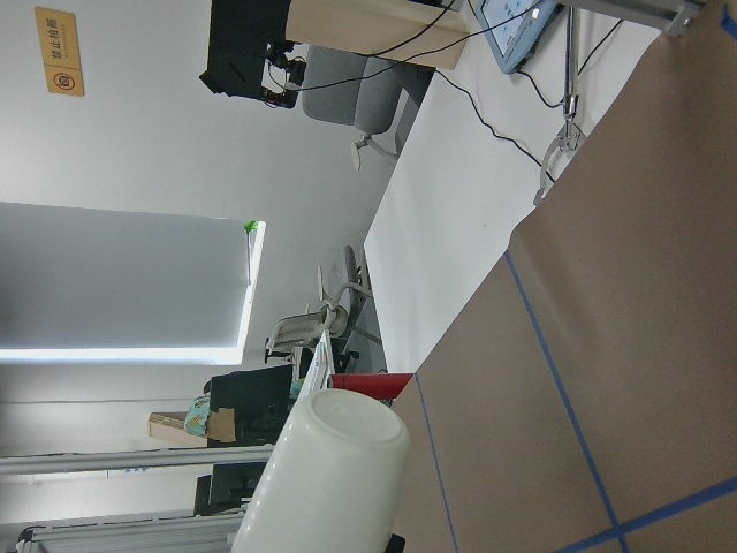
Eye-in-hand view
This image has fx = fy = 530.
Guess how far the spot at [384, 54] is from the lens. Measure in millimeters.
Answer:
1180
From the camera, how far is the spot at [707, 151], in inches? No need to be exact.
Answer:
20
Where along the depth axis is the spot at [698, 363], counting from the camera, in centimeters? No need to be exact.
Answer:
50
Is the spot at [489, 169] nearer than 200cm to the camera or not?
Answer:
yes
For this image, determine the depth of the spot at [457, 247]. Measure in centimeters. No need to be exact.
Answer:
118
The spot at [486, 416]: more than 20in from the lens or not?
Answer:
yes
